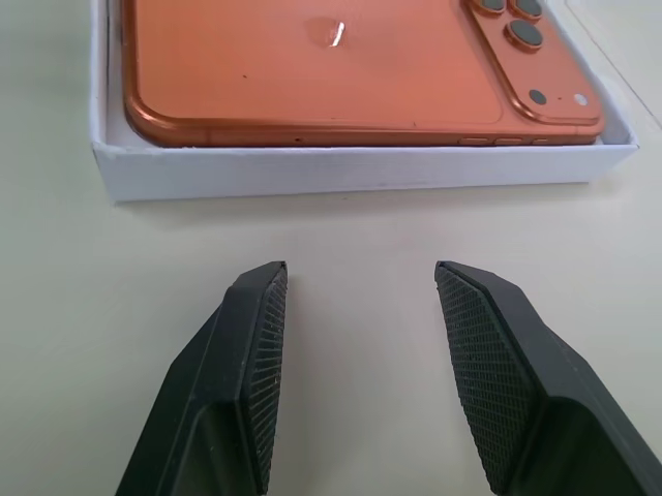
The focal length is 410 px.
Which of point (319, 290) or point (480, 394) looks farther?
point (319, 290)

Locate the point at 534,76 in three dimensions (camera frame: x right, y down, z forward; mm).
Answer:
(77, -63, 151)

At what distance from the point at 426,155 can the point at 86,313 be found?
0.101m

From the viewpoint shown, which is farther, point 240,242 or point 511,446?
point 240,242

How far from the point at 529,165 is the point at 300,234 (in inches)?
3.46

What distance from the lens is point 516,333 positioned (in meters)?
0.065

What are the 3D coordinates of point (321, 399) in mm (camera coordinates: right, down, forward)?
(-1, 34, 92)

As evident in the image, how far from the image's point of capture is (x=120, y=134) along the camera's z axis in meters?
0.100

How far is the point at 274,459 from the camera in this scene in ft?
0.273

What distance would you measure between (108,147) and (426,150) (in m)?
0.086

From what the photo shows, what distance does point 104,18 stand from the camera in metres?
0.107

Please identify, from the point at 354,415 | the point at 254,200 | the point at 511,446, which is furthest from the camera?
the point at 254,200

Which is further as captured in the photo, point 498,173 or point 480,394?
point 498,173

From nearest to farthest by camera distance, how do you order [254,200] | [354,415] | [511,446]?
[511,446] → [354,415] → [254,200]

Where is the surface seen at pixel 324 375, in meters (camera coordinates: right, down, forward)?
(0.000, 0.030, 0.095)

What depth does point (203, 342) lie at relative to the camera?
0.068m

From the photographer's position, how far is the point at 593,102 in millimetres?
153

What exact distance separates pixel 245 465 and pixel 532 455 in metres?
0.044

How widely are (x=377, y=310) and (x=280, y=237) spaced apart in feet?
0.107

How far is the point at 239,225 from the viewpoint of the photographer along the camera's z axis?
0.111m

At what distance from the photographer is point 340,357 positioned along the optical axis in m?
0.098

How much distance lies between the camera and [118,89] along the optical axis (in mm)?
104

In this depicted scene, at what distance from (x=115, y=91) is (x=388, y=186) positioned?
0.084 m
